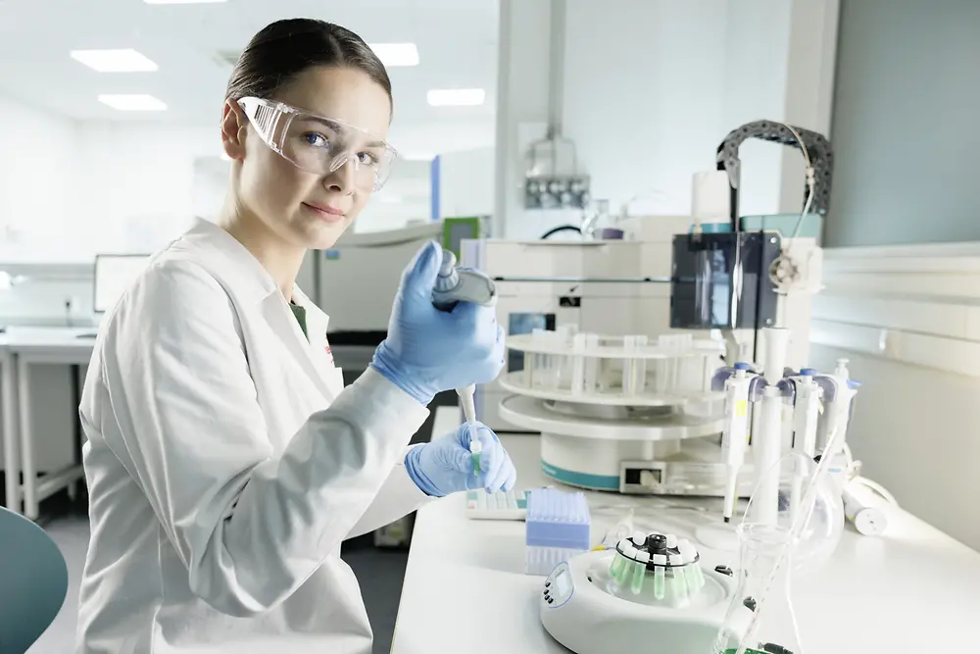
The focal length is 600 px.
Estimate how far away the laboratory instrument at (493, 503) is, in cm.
108.7
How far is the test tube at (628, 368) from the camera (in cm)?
121.7
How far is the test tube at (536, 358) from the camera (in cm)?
132.8
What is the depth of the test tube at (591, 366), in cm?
125.6
